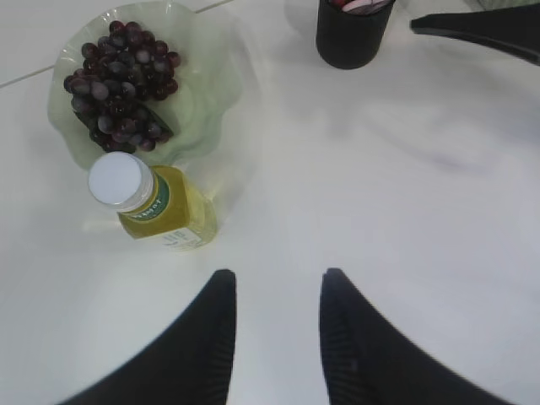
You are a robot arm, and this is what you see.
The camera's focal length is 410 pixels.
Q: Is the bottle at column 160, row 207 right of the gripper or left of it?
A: Left
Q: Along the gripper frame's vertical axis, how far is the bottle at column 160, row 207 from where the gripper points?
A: Down 6.0cm
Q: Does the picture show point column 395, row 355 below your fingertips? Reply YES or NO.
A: YES
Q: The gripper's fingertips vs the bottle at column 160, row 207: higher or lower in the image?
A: Lower
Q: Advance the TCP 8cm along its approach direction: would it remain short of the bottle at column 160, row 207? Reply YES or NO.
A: YES
